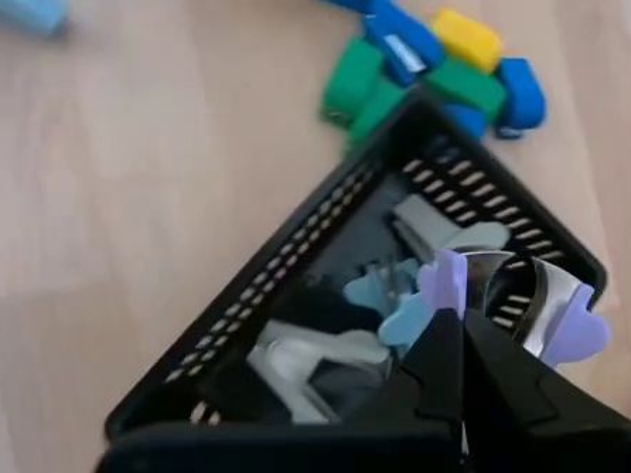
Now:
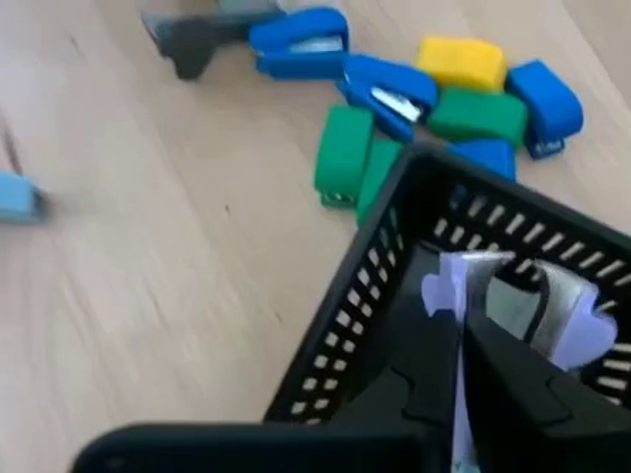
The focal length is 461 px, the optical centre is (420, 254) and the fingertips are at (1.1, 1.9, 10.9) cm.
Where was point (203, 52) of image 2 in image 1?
out of view
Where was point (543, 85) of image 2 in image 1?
[523, 81]
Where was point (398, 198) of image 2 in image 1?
[391, 134]
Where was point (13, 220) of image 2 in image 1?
[31, 29]
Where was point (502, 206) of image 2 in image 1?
[468, 162]
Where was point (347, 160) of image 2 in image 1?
[354, 87]
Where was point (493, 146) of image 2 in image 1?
[472, 115]
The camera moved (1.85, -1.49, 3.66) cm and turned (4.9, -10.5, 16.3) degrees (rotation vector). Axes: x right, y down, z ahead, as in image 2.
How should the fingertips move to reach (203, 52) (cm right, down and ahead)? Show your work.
Match in image 1: out of view, so can't triangulate
Estimated depth ~ 18.0 cm
Right of the camera ~ -8.6 cm
Down from the camera ~ -8.0 cm
From the fingertips = (right, down, depth) - fingertips = (-8.6, -8.0, 18.0) - (1.1, 1.9, 10.9) = (-9.7, -9.9, 7.1) cm
Is that point where the fingertips would close? no
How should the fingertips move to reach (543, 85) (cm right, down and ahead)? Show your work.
Match in image 1: (523, 81)
Lens distortion: small
With the camera's turn undone = (523, 81) rotated by (-4.9, 10.5, -16.3) degrees = (561, 83)
Parallax in x = 561 - 543 = 18 px
Pixels from centre = 561 - 420 = 141 px
Depth = (focal length * move right - pixels from centre * move ahead) / parallax = (461 * 1.85 - 141 * 3.66) / 18 = (852.85 - 516.06) / 18 = 336.79 / 18 = 18.7 cm
Right of the camera = (x - centre x) * depth / focal length = (543 - 420) * 18.7 / 461 = 5.0 cm
Down from the camera = (y - centre y) * depth / focal length = (85 - 254) * 18.7 / 461 = -6.9 cm
From the fingertips = (right, down, depth) - fingertips = (5.0, -6.9, 18.7) - (1.1, 1.9, 10.9) = (3.9, -8.8, 7.8) cm
Is that point where the fingertips would close? no
